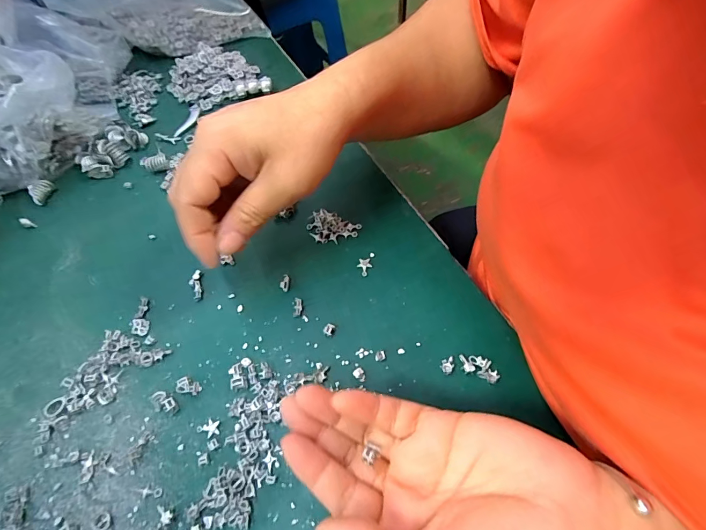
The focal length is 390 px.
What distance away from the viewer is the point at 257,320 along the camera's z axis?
26.5 cm

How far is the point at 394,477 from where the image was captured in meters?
0.186

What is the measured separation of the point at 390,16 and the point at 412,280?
5.723ft

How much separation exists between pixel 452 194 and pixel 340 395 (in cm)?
107.8

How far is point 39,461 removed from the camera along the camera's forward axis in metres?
0.227

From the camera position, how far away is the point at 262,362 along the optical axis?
0.250 metres

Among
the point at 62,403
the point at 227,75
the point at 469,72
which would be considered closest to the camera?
the point at 62,403

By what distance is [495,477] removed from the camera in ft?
0.525

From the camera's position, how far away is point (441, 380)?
0.239 meters

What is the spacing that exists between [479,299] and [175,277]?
0.717ft

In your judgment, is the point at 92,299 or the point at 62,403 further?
the point at 92,299

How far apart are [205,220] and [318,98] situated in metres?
0.091

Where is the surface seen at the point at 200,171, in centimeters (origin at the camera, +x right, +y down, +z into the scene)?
(-7.7, -4.7, 19.6)

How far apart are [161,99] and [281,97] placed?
250 mm

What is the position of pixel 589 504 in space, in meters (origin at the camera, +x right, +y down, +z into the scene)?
(0.087, 0.088, 0.143)

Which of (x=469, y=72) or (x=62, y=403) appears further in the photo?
(x=469, y=72)

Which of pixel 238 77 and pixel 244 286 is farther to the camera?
pixel 238 77

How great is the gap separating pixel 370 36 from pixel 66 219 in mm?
1642

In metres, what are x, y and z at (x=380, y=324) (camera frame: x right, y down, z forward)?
(0.019, 0.040, 0.259)

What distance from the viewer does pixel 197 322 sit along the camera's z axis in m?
0.267

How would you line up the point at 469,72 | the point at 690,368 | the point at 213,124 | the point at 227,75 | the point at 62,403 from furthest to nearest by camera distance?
the point at 227,75 → the point at 469,72 → the point at 62,403 → the point at 213,124 → the point at 690,368

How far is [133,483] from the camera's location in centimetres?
21.9

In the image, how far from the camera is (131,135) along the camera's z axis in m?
0.348
